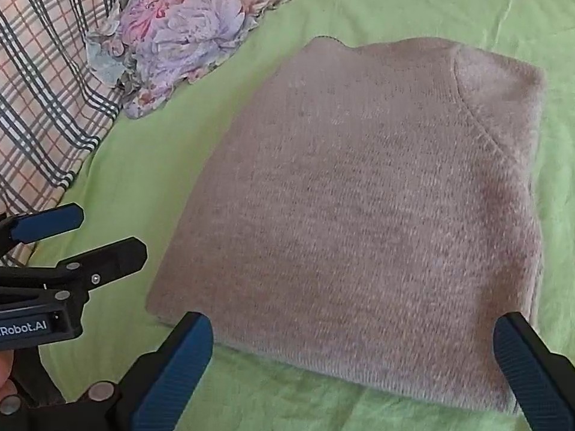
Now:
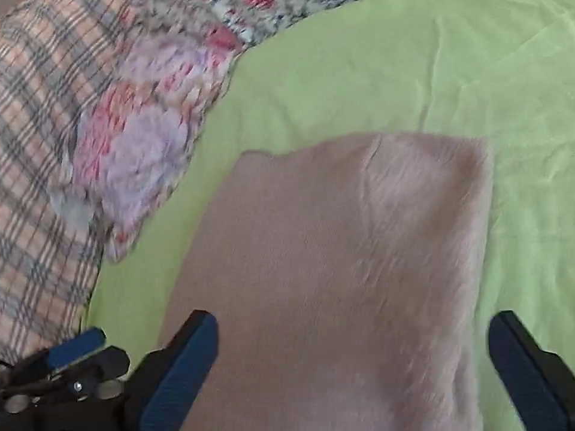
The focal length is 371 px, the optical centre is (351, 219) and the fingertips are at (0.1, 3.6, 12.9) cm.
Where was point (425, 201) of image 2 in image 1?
[499, 87]
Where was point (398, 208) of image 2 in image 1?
[479, 83]
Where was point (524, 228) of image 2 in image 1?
[561, 135]
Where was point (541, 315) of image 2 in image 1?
[573, 187]
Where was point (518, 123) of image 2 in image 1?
[561, 76]
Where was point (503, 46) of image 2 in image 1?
[559, 25]
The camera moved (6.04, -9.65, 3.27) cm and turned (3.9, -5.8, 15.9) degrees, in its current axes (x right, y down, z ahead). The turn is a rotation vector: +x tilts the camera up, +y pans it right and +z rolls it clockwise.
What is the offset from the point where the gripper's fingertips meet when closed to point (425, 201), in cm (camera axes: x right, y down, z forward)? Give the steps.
In image 1: (499, 87)
Lens distortion: too large to triangulate
Depth ≈ 21.0 cm
Right of the camera = (x - centre x) × depth / focal length = (425 - 351) × 21.0 / 371 = 4.2 cm
Down from the camera = (y - centre y) × depth / focal length = (201 - 219) × 21.0 / 371 = -1.0 cm
Offset = (right, down, depth) - fingertips = (4.2, -1.0, 21.0) - (0.1, 3.6, 12.9) = (4.1, -4.6, 8.1) cm
Would closing now pinch that exact spot? no
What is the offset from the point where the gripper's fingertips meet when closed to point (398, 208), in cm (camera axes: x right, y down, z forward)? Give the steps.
In image 1: (479, 83)
Lens distortion: too large to triangulate
Depth ≈ 21.2 cm
Right of the camera = (x - centre x) × depth / focal length = (398 - 351) × 21.2 / 371 = 2.7 cm
Down from the camera = (y - centre y) × depth / focal length = (208 - 219) × 21.2 / 371 = -0.6 cm
Offset = (right, down, depth) - fingertips = (2.7, -0.6, 21.2) - (0.1, 3.6, 12.9) = (2.6, -4.2, 8.3) cm
Would closing now pinch that exact spot? no
